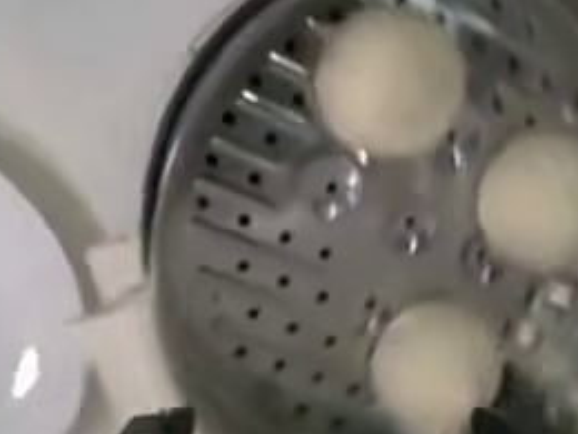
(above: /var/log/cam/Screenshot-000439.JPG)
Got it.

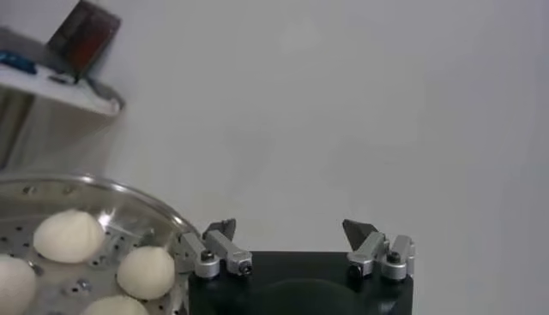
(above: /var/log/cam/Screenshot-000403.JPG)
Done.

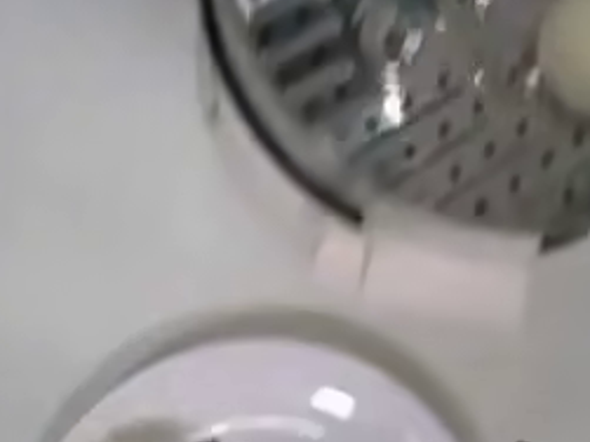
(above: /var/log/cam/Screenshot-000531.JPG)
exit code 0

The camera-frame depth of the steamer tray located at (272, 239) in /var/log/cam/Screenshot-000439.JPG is 39.7 centimeters.
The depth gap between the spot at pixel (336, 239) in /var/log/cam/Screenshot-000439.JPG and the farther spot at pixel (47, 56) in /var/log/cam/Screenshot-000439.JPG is 7.7 centimeters.
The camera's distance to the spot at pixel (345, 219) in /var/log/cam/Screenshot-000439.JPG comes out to 40.5 centimeters.
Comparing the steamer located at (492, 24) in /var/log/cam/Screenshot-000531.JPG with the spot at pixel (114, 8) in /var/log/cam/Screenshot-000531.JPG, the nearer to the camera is the steamer located at (492, 24) in /var/log/cam/Screenshot-000531.JPG.
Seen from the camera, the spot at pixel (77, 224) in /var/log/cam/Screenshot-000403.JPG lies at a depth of 36.4 centimeters.
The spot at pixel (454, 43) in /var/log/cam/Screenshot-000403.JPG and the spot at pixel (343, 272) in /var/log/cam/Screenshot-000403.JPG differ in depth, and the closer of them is the spot at pixel (343, 272) in /var/log/cam/Screenshot-000403.JPG.
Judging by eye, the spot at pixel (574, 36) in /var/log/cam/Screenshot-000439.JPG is 40.9 centimeters from the camera.
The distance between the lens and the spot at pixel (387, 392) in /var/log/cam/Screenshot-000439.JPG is 40.8 centimeters.
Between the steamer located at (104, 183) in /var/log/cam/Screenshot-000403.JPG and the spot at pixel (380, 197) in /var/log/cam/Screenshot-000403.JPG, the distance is 42.3 centimeters.
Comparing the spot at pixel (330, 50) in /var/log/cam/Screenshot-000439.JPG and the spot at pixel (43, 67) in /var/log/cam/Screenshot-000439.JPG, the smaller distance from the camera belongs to the spot at pixel (330, 50) in /var/log/cam/Screenshot-000439.JPG.
